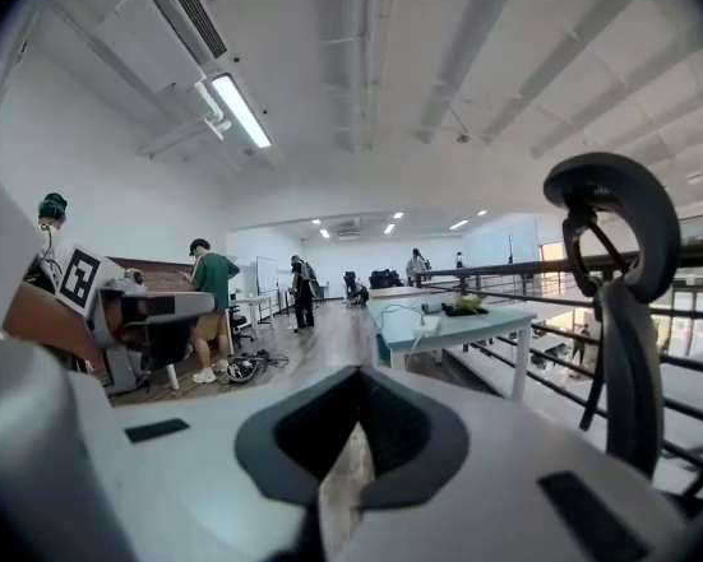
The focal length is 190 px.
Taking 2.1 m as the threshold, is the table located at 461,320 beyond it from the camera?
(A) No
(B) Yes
A
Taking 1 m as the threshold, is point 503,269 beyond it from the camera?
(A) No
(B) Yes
B
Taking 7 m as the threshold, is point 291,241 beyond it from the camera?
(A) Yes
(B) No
B
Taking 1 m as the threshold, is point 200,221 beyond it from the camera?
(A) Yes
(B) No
A
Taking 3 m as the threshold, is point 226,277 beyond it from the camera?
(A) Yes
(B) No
B
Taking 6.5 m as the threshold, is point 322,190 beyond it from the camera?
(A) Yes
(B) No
B
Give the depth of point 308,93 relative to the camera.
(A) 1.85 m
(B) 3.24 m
A
